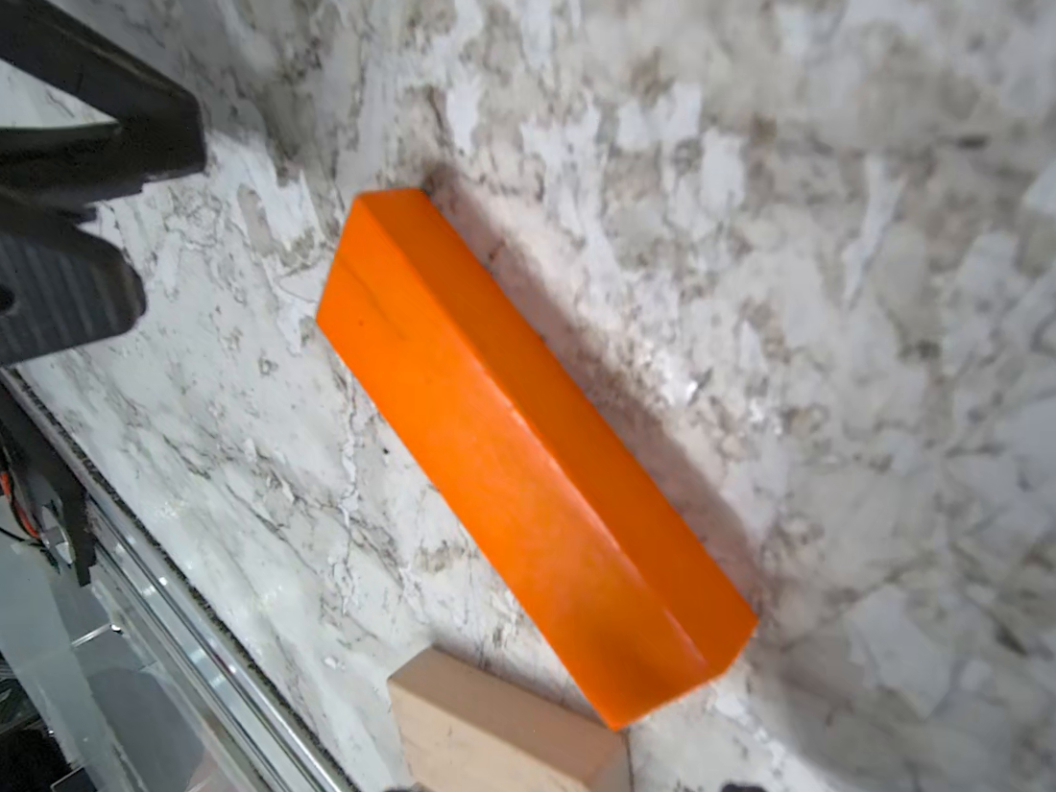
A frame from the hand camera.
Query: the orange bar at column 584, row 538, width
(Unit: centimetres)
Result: 2.9 centimetres
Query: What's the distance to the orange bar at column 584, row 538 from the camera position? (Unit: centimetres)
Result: 9.5 centimetres
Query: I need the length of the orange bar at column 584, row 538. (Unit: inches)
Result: 3.4 inches
